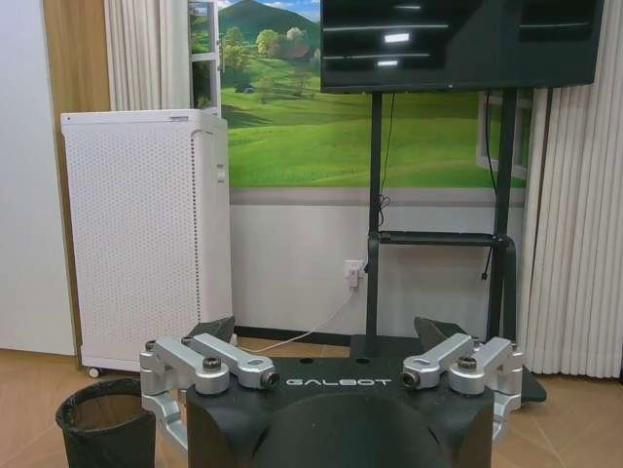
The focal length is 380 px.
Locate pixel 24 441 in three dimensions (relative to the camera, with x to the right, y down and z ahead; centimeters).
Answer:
(-89.1, 64.5, 120.2)

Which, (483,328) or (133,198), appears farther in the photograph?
(483,328)

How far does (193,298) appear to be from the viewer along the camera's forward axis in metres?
1.42

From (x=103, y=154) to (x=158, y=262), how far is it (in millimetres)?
446

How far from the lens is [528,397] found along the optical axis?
49.83 inches

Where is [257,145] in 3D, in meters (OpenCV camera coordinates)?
(-0.233, -0.437, 1.825)

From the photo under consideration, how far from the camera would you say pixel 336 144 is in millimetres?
1752

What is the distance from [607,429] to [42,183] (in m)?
2.24

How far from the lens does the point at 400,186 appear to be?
1.73 m

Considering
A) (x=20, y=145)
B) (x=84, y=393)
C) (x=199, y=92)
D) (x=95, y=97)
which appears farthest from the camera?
(x=199, y=92)

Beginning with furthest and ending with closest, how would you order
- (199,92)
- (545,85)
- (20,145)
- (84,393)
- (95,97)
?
(199,92) → (95,97) → (20,145) → (545,85) → (84,393)

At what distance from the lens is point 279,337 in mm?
1946

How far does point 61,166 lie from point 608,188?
2115 mm

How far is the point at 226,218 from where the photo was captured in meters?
1.61

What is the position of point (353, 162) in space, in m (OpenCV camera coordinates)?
(0.217, -0.343, 1.749)

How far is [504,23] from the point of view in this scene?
4.367 ft

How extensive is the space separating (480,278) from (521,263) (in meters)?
0.20

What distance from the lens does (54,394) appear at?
4.785 feet

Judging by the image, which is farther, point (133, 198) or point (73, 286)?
point (73, 286)

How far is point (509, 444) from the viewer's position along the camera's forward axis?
44.61 inches

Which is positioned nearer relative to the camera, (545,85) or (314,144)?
(545,85)

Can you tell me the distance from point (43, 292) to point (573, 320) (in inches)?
85.81

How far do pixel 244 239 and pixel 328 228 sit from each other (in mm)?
426
